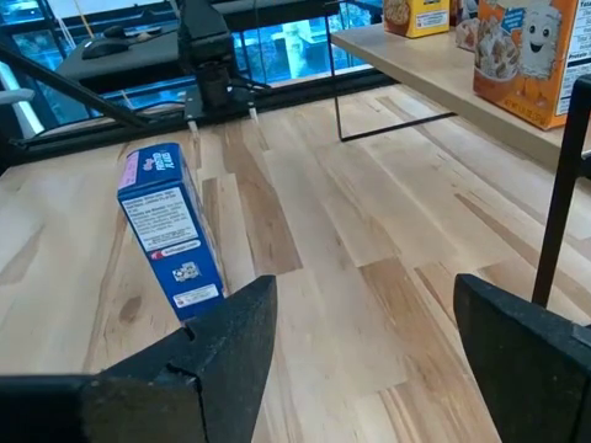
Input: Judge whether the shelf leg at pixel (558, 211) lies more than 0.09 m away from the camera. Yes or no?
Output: yes
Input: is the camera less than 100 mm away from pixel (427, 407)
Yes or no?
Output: no
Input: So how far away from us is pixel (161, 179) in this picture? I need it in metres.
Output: I'd estimate 0.274 m.
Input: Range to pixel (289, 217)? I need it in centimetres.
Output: Roughly 43.7 cm.
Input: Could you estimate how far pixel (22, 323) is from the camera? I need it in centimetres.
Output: 37.0 cm from the camera.
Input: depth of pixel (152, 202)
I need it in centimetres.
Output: Its depth is about 27.4 cm.
